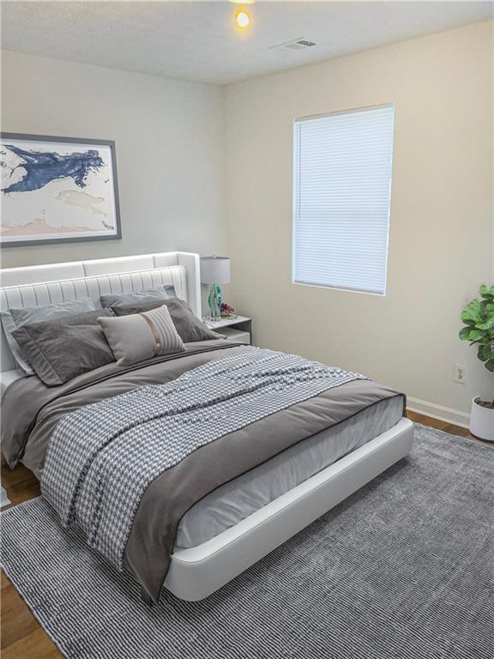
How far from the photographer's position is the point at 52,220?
12.4 feet

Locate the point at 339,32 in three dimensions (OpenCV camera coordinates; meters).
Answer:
(0.57, -1.85, 3.19)

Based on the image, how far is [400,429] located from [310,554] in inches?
39.3

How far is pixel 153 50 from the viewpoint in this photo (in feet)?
11.3

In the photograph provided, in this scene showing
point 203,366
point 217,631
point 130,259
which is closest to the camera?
point 217,631

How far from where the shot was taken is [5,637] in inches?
76.6

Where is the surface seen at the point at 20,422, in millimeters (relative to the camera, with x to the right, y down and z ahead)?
(-1258, 516, 2850)

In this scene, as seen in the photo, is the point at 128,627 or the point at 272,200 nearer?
the point at 128,627

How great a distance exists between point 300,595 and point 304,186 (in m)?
3.26

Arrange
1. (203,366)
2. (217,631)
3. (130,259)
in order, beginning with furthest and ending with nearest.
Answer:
(130,259) → (203,366) → (217,631)

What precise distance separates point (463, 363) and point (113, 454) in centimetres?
249

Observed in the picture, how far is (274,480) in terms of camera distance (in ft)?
7.54

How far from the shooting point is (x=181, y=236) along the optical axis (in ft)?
15.4

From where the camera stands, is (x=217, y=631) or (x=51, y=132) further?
(x=51, y=132)

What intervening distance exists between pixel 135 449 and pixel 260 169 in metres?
3.15

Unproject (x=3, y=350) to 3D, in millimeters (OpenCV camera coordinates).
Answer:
(-1573, 135, 3314)

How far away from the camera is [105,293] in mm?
3875

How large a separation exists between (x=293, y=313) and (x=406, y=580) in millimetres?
2778

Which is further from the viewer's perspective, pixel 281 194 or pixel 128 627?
pixel 281 194

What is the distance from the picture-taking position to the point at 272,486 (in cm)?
229

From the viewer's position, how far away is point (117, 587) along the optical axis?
217 centimetres

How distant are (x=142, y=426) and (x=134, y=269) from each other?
2.02 m

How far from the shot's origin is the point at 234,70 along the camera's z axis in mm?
4113
